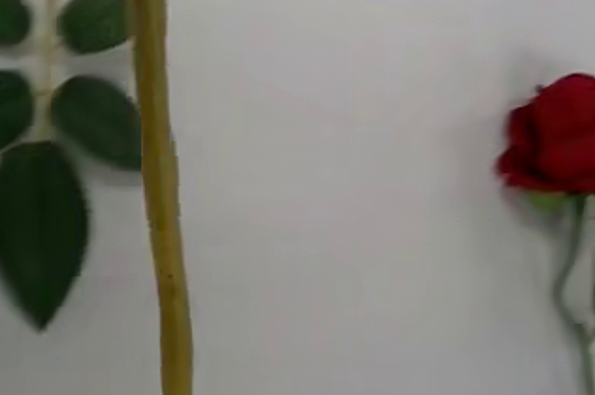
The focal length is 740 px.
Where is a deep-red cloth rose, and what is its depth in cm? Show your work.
Position in the image: (577, 132)
Opposite edges: (574, 193), (579, 75)
Apparent span = sqrt((579 - 574)^2 + (193 - 75)^2) = 118 px
Real span ≈ 6.7 cm
Distance from the camera = focal length * real span / apparent span = 740 * 6.7 / 118 = 42.0 cm
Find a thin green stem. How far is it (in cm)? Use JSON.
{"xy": [586, 345], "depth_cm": 43.7}
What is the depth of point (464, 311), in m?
0.401
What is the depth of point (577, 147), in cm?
40.5
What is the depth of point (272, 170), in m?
0.368
